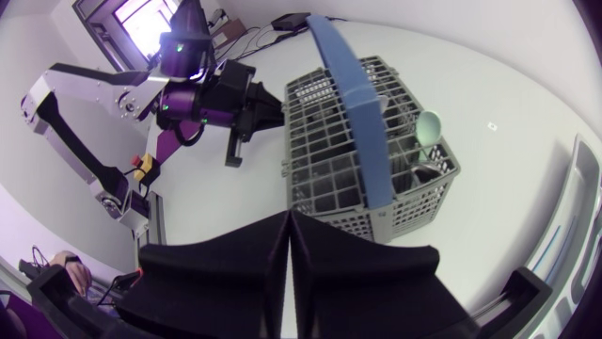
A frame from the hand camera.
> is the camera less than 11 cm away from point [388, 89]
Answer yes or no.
no
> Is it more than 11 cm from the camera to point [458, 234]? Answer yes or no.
yes
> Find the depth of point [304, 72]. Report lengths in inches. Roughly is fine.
I'd estimate 22 in.
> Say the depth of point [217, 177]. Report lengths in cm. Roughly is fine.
Roughly 43 cm.
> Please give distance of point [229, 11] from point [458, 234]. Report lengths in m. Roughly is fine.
Straight line: 2.47 m.
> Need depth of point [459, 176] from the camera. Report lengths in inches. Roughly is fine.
It's roughly 9 in from the lens.
